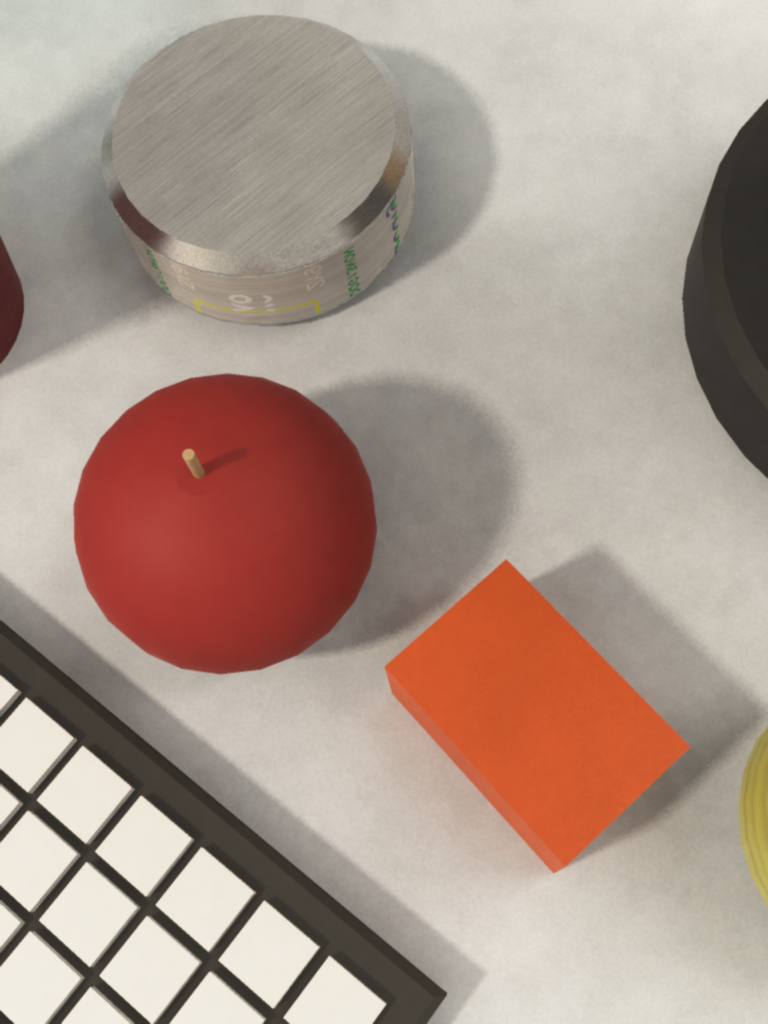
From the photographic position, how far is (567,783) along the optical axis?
0.828ft

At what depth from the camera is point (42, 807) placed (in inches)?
10.85

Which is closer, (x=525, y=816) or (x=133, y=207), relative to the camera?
(x=525, y=816)

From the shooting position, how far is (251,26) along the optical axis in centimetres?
32.4

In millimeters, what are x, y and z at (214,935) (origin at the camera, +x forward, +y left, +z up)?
(261, 38, -95)

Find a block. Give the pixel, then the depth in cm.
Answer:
(533, 715), 25.8 cm

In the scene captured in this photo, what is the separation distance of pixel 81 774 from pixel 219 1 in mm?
247

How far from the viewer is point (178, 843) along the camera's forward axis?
268 mm

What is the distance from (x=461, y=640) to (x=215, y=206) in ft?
0.433

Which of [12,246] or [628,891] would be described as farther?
[12,246]

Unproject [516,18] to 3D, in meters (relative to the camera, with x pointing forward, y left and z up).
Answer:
(0.363, -0.041, 0.155)

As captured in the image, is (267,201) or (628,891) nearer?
(628,891)

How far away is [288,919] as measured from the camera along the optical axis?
0.264 meters

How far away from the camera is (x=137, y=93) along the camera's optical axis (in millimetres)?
319

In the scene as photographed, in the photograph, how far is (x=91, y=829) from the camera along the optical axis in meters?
0.270

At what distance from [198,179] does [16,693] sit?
0.462 ft

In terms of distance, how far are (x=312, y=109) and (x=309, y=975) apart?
21.9 cm

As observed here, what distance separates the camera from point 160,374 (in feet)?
1.078
